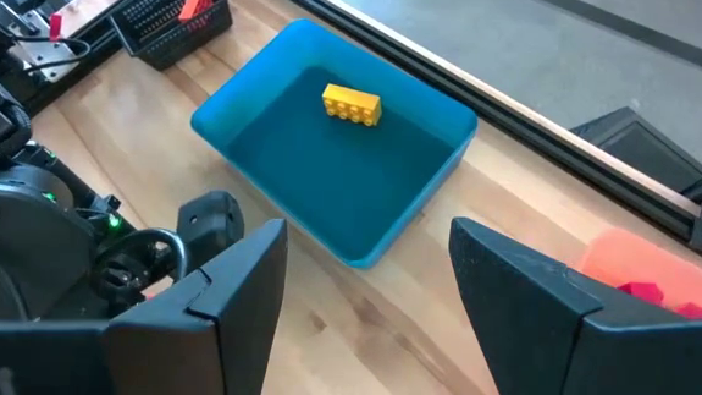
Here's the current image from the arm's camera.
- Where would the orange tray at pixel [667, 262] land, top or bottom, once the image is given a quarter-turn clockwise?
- bottom
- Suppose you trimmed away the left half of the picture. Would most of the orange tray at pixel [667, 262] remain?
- yes
